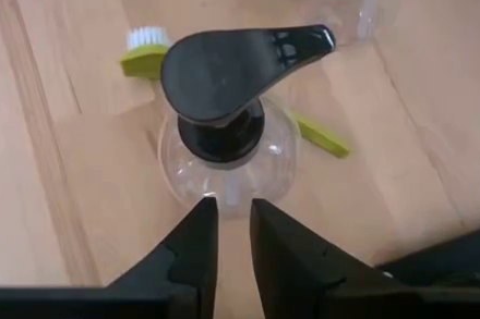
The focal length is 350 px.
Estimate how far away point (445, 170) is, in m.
0.28
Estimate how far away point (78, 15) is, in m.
0.33
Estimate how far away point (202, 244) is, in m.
0.07
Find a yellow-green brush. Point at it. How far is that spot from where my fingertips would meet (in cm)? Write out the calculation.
Where the fingertips would meet: at (240, 210), depth ≈ 10.9 cm
Yellow-green brush: at (147, 38), depth ≈ 28.1 cm
Forward = object depth − fingertip depth = 28.1 − 10.9 = 17.2 cm
Right of the fingertips ≈ -5.7 cm
Down from the fingertips ≈ -10.7 cm
Total distance = √(forward² + right² + down²) = √(17.2² + (-5.7)² + (-10.7)²) = 21.0 cm
